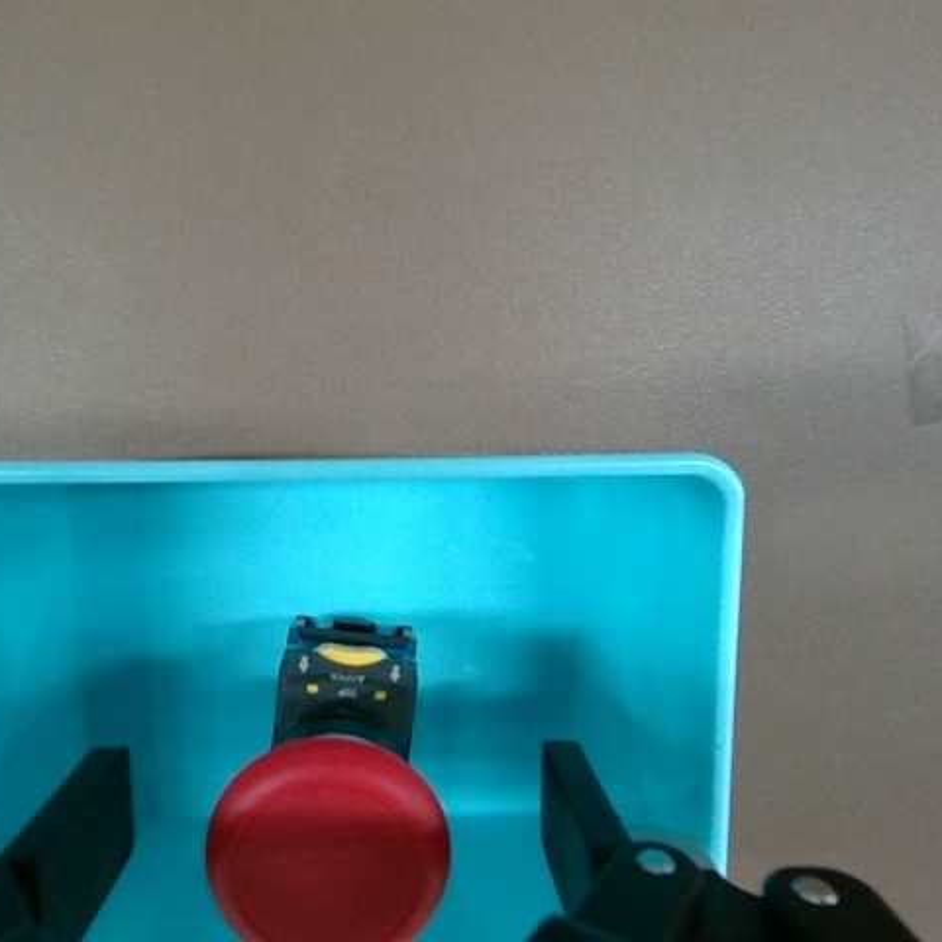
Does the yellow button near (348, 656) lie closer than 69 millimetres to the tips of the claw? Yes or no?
yes
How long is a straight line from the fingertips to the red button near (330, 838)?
Distance is 5.2 centimetres.
